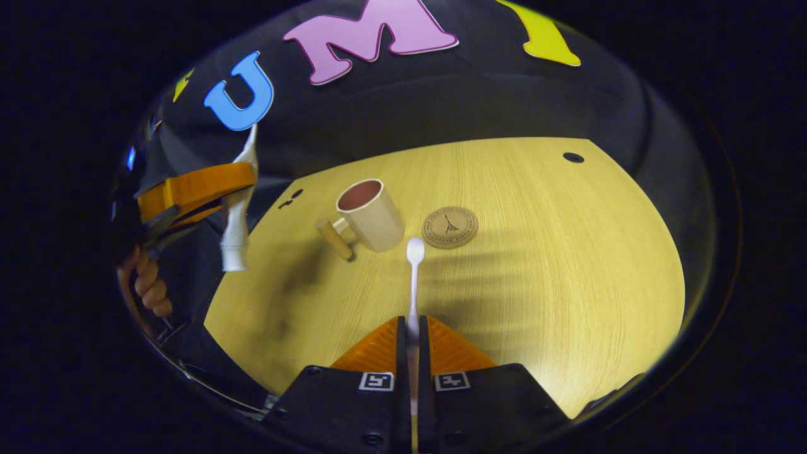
| farther item, the cup near (370, 214) vs the coaster near (449, 227) | The coaster |
| object width the coaster near (449, 227) | 9 cm |
